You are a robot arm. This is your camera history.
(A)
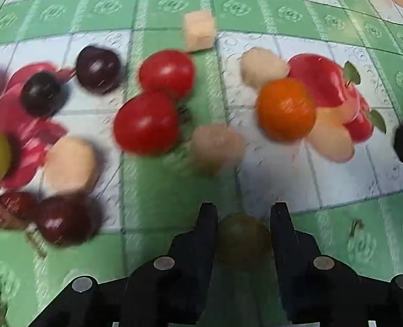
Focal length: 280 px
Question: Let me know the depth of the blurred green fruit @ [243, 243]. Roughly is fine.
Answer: approximately 4 in

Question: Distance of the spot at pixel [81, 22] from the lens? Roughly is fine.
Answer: approximately 7 in

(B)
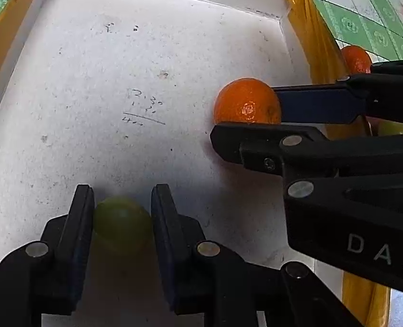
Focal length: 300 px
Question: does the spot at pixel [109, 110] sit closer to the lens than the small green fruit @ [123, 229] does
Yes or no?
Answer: no

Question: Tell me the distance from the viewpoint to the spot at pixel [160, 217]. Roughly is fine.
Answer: approximately 4 in

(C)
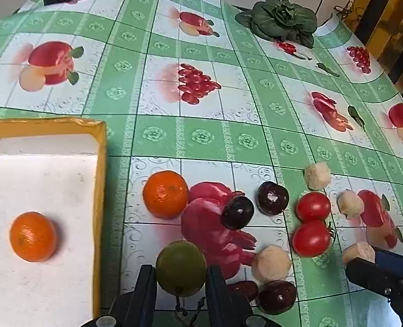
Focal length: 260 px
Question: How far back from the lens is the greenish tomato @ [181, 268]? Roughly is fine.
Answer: approximately 4 in

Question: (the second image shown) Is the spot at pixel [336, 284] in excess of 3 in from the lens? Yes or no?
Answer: yes

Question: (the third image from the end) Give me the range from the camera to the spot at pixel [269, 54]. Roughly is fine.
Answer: approximately 6 in

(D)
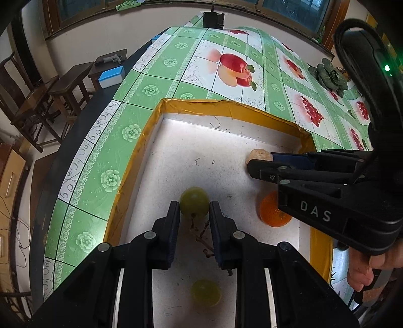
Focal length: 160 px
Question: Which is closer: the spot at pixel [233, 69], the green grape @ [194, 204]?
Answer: the green grape @ [194, 204]

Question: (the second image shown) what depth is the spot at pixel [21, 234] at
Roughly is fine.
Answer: approximately 4 in

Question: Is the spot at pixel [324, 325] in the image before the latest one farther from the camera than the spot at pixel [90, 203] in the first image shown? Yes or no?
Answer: yes

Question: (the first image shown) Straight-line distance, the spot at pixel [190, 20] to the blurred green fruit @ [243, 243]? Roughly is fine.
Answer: approximately 5 in

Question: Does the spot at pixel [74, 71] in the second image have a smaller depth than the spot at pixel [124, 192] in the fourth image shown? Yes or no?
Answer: no

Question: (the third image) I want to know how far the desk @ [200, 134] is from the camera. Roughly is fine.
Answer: approximately 11 in

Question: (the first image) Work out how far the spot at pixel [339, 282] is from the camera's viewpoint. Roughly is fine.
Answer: approximately 3 in

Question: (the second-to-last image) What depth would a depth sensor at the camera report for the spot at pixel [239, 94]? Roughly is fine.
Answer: approximately 13 in

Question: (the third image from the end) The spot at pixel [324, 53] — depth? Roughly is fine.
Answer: approximately 7 in

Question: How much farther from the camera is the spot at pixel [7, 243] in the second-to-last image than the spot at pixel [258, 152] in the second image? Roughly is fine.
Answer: 2 in

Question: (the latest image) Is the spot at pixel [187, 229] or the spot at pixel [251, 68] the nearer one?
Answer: the spot at pixel [187, 229]

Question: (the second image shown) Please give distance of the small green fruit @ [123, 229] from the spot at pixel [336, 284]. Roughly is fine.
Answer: approximately 4 in

